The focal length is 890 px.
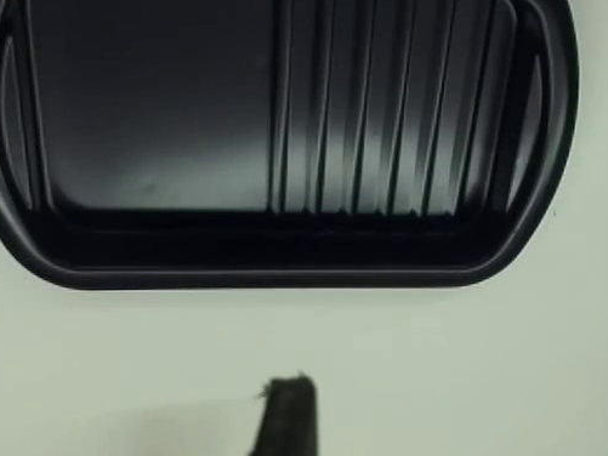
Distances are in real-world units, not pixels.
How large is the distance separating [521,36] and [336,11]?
0.081 meters

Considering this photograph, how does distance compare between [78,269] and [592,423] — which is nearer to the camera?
[78,269]

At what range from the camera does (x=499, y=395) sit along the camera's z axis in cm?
49.4

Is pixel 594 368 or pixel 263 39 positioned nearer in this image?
pixel 263 39

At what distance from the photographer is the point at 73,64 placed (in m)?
0.386

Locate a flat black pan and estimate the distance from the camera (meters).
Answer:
(154, 93), 0.396 meters

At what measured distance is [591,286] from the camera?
0.466 m

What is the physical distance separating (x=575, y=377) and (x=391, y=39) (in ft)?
0.748

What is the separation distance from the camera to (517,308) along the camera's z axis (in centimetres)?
46.8

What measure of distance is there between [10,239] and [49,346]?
0.075 m

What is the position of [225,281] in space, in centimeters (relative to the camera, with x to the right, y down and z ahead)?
(-3.6, 2.5, 41.5)

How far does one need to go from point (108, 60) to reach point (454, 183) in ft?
0.545

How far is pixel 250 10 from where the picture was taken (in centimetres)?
38.2

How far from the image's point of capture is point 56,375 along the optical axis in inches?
18.10

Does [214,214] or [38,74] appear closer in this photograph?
[38,74]

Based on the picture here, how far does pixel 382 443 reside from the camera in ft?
1.645

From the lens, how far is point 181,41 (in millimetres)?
386

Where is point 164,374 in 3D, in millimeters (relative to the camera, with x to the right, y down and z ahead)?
(-72, 76, 465)
